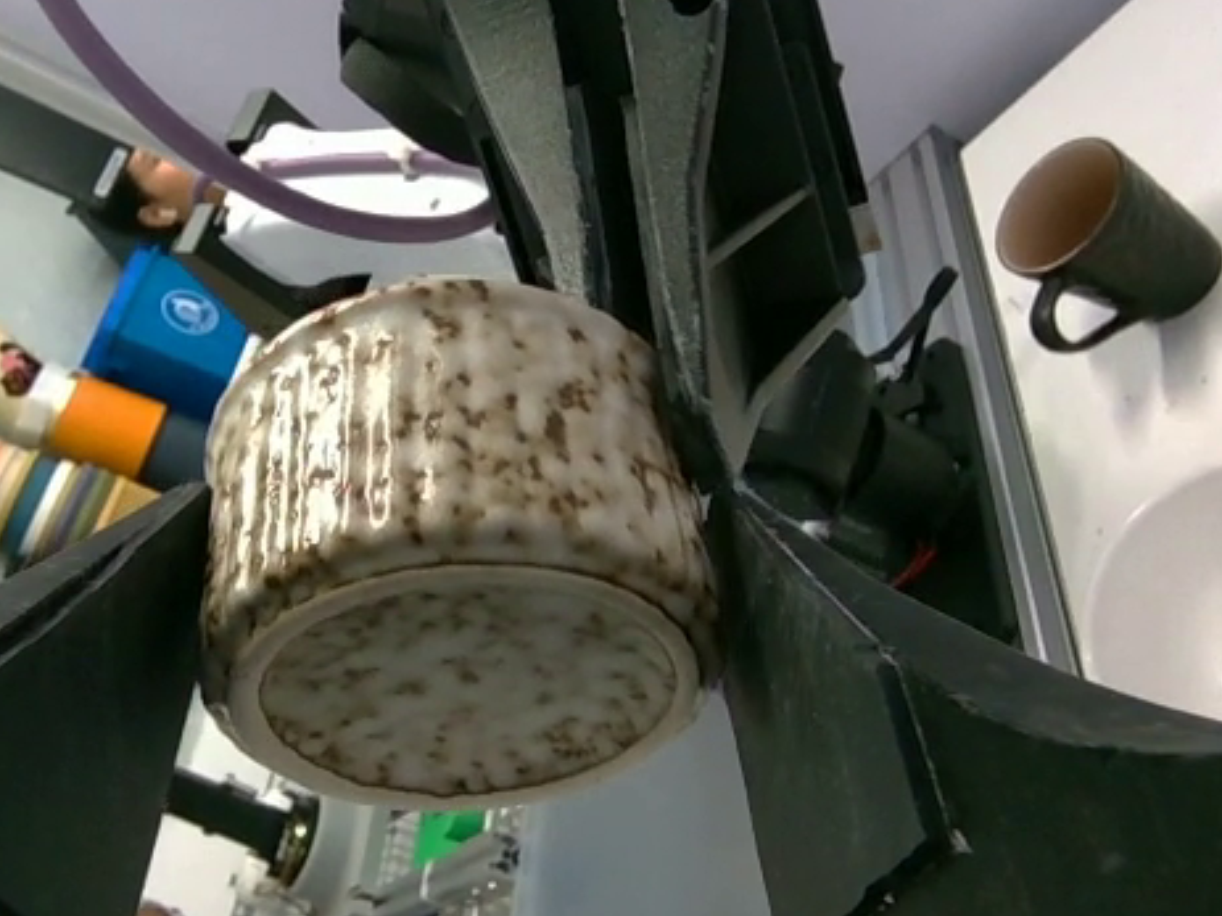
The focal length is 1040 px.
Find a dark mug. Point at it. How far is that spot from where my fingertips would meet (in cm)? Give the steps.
Where the fingertips would meet: at (461, 507), depth ≈ 14.9 cm
Dark mug: at (1091, 225), depth ≈ 45.7 cm
Ahead = object depth - fingertip depth = 45.7 - 14.9 = 30.8 cm
Right of the fingertips ≈ 26.8 cm
Down from the fingertips ≈ -8.6 cm
Straight-line distance = √(ahead² + right² + down²) = √(30.8² + 26.8² + (-8.6)²) = 41.7 cm
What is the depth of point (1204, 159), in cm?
50.9
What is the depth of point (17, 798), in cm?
8.9
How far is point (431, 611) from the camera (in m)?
0.11
